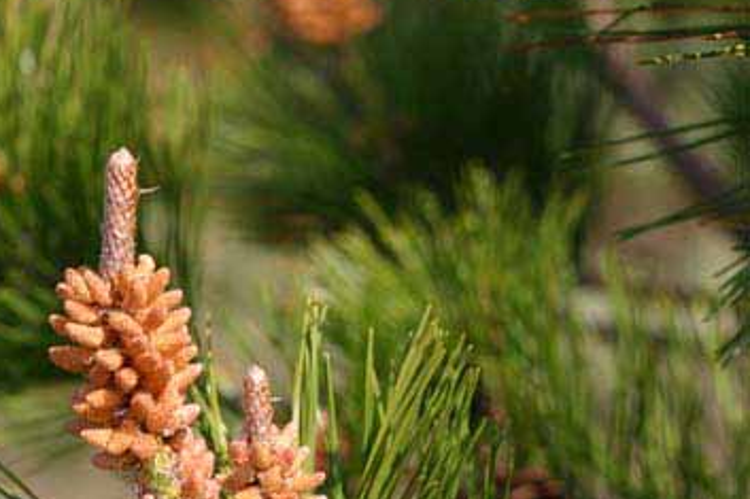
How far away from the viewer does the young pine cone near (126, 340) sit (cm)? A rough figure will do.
46 cm
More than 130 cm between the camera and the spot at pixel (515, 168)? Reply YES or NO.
NO
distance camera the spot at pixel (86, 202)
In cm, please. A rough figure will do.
65 cm
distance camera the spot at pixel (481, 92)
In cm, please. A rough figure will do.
75 cm
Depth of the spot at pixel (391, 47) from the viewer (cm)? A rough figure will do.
76 cm
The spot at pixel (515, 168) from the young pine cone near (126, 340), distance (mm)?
302 mm
